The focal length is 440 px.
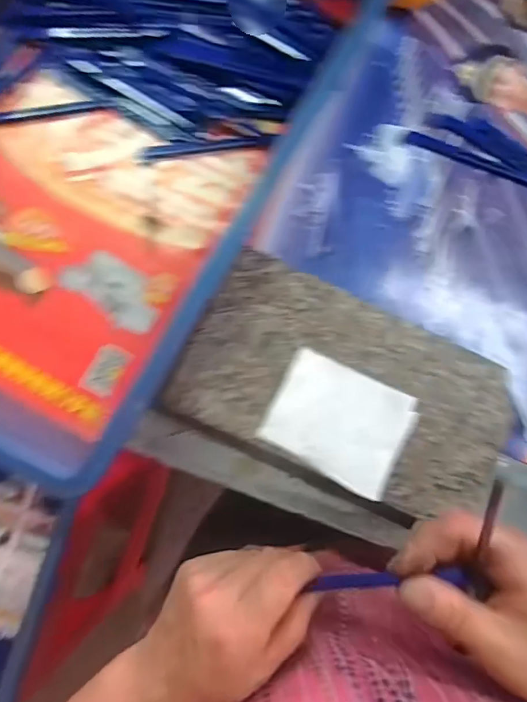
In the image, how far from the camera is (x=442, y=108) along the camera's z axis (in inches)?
14.69

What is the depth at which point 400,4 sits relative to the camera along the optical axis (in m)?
0.372

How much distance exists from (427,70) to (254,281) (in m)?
0.248

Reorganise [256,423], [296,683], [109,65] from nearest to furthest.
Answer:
[296,683], [256,423], [109,65]

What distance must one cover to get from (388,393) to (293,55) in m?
0.277

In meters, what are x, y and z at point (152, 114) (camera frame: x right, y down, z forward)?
(-0.090, -0.193, 0.356)

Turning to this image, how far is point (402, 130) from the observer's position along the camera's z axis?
36.9 centimetres

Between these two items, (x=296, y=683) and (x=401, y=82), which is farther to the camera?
(x=401, y=82)

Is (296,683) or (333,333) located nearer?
(296,683)

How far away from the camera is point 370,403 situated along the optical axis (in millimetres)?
322

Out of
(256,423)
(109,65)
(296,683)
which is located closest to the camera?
(296,683)

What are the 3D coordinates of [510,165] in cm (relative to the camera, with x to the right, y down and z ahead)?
(21.1, -15.9, 36.8)

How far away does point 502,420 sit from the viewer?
32.8 cm

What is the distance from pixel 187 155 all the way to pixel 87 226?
9.9 cm

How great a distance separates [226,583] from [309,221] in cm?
26.6

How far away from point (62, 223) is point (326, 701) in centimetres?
36.3

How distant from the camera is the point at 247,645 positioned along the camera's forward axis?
0.232 metres

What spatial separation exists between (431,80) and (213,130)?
197 mm

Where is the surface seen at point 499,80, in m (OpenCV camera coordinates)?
(0.208, -0.238, 0.377)

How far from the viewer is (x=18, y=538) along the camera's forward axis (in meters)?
0.494

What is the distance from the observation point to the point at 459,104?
37.4cm

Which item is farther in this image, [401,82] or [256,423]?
[401,82]

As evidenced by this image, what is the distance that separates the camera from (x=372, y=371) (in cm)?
33.1
